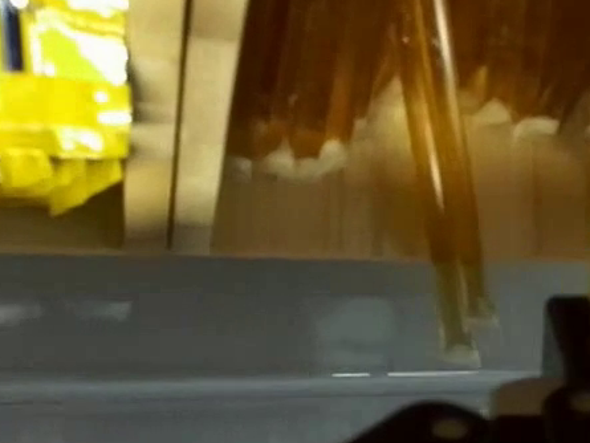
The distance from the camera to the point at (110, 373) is 28.0 cm.
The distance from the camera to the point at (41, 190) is 16.7 cm.
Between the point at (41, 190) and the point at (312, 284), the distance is 12.6 cm.
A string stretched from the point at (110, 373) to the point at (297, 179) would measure 11.3 cm.
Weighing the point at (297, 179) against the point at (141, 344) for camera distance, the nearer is the point at (297, 179).
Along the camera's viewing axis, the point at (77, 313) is 27.3 cm out.
